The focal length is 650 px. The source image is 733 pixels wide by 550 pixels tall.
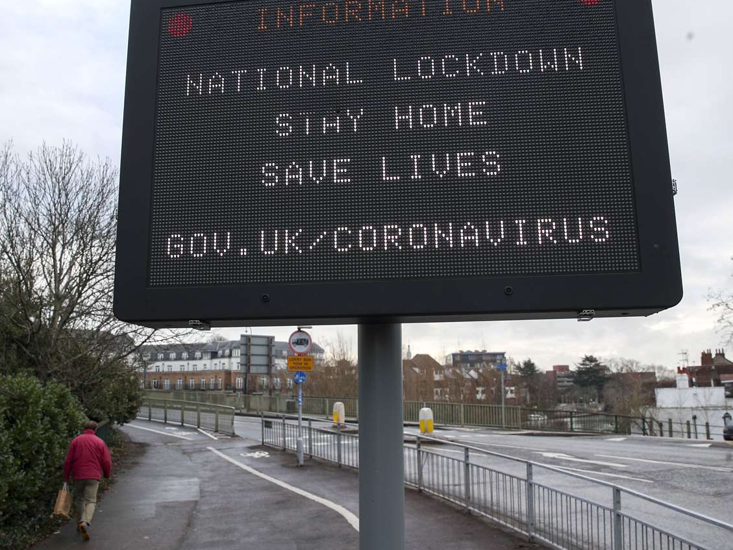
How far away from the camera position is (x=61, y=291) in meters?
15.7

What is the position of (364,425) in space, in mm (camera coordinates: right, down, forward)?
(-14, 920, 3981)

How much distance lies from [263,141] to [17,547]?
24.0 feet

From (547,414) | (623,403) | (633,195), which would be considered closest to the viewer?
(633,195)

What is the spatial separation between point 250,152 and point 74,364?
14845 mm

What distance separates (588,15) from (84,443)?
912cm

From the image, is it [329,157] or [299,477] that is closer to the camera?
[329,157]

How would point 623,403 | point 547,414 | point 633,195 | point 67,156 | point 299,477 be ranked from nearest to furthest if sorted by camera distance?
1. point 633,195
2. point 299,477
3. point 67,156
4. point 547,414
5. point 623,403

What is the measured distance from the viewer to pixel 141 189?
328 cm

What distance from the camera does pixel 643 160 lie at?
3158 mm

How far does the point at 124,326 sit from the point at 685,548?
13.6 meters

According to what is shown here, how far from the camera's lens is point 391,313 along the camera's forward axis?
3.08 metres

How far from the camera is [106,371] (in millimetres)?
16790

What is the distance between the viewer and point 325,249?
316cm

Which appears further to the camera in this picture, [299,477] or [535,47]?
[299,477]

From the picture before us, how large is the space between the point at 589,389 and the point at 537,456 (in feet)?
214

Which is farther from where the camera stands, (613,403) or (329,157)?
(613,403)

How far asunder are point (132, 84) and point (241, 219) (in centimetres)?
102

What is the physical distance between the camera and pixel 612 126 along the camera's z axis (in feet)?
10.6

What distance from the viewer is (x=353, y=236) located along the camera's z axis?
3.17 meters

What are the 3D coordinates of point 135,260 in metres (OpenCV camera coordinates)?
(-1.15, -0.07, 3.19)

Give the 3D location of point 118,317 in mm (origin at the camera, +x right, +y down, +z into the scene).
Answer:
(-1184, 201, 3053)

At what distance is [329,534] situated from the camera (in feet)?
28.2
